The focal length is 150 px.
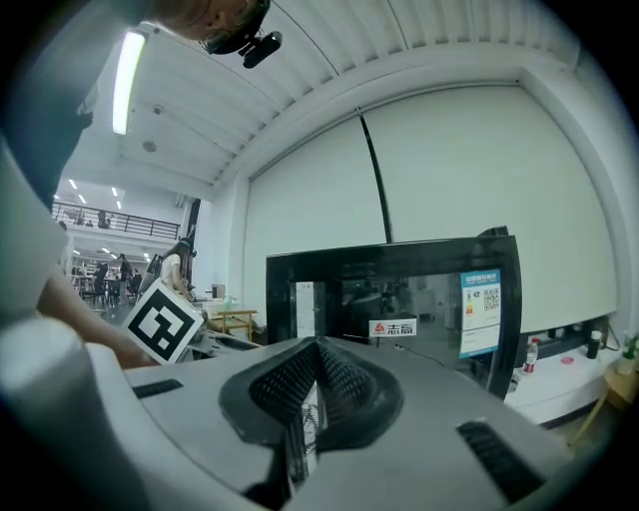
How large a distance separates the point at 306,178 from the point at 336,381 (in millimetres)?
1562

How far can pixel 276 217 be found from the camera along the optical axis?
60.64 inches

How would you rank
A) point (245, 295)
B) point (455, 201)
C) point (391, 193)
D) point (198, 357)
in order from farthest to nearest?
point (245, 295) > point (391, 193) > point (455, 201) > point (198, 357)

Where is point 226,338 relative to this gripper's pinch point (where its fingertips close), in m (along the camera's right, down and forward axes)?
(-0.127, 0.063, 0.075)

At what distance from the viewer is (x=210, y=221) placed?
229.2cm

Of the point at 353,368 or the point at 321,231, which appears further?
the point at 321,231

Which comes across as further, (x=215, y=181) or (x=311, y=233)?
(x=215, y=181)

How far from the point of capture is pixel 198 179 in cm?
206.1

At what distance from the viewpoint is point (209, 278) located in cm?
205.3

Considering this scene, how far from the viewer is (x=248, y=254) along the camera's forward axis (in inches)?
70.05

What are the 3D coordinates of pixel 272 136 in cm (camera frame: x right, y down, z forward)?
(-54.0, -138.5, 139.4)

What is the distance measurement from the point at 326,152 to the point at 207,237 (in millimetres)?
2383

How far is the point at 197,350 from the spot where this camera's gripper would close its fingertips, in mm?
125

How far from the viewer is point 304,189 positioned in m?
1.363

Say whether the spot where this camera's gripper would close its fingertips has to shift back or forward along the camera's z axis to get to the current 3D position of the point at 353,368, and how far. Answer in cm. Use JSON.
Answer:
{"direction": "back", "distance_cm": 3.8}

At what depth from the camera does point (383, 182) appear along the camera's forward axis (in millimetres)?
970

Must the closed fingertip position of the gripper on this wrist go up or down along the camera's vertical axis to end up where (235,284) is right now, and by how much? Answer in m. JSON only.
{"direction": "down", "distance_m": 0.275}

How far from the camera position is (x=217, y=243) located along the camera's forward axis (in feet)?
6.458

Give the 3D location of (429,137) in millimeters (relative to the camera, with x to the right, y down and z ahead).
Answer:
(804, -888, 778)

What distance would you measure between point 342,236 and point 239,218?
148.8cm

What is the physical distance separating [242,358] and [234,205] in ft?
7.138

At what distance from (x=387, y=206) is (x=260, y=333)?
59.25 inches

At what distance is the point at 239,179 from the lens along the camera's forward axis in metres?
1.852

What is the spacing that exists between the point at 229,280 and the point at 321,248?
126.8 centimetres

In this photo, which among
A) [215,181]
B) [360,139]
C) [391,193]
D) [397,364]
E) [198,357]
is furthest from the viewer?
[215,181]

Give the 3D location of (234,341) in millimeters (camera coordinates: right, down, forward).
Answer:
(-123, 120, 184)

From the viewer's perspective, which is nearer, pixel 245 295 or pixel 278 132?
pixel 278 132
